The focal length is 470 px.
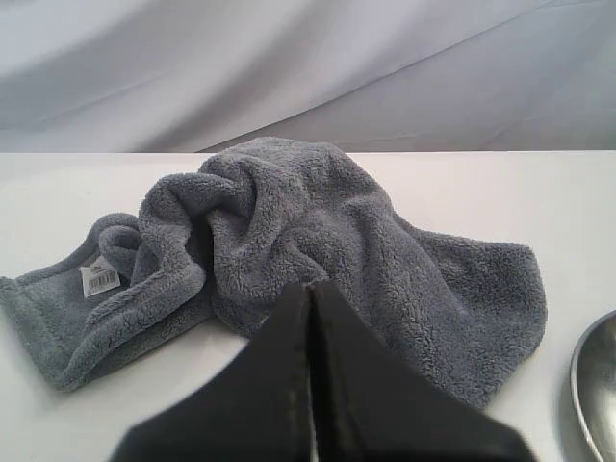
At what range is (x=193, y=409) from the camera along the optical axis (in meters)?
0.062

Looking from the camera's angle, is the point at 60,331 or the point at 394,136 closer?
the point at 60,331

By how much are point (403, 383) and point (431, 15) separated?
1.069 meters

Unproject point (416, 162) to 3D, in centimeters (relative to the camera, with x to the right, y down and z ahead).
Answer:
(15.3, -6.6, 66.0)

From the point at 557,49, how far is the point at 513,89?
11.8 cm

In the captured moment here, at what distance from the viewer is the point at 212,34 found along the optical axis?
1.015m

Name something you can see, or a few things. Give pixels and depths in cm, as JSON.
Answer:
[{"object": "small white label", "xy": [99, 279], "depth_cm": 42.4}]

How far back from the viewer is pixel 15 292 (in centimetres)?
41.3

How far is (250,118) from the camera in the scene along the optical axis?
1114mm

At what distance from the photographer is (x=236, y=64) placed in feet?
3.439

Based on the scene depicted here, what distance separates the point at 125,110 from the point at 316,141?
0.447 metres

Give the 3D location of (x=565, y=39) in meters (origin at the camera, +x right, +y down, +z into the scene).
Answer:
(0.570, -0.373, 1.053)

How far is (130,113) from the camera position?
110.2cm

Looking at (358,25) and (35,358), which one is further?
(358,25)

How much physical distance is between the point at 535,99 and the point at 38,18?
111.0 cm

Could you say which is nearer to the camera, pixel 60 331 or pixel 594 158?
pixel 60 331

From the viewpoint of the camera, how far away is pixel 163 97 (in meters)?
1.085

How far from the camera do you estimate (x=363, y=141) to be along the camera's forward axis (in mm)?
1149
